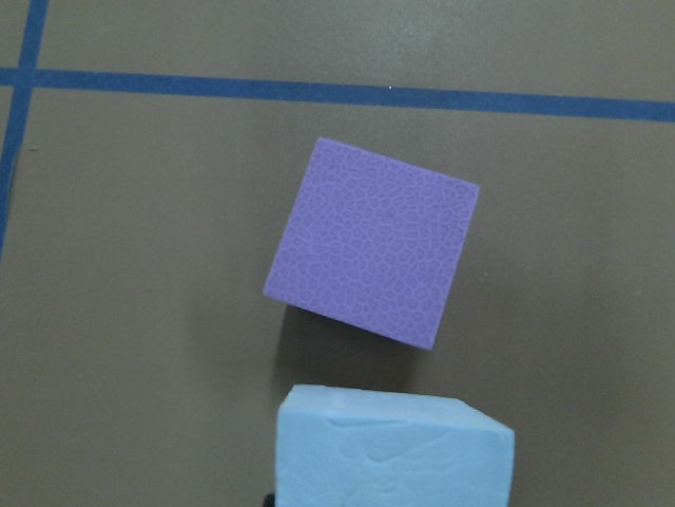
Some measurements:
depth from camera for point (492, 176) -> 23.0 centimetres
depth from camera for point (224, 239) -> 23.1 centimetres
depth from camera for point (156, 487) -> 21.7 centimetres
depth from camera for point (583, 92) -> 23.3 centimetres
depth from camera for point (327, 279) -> 16.6 centimetres
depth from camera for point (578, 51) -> 23.6 centimetres
